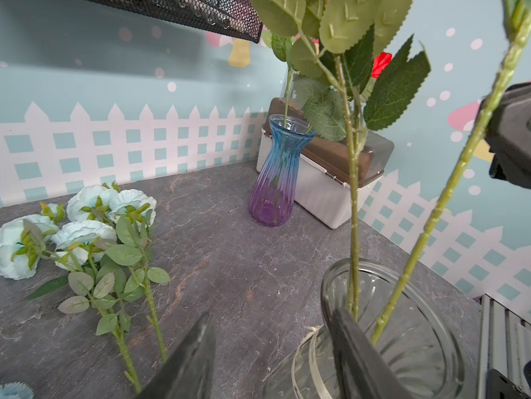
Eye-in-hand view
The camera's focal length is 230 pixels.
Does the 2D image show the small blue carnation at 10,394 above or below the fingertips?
below
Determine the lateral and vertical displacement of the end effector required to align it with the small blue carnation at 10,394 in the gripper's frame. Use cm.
left 25.9 and down 17.7
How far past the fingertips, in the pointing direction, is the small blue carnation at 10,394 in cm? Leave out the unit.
5.5
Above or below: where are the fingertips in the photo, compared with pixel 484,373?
above
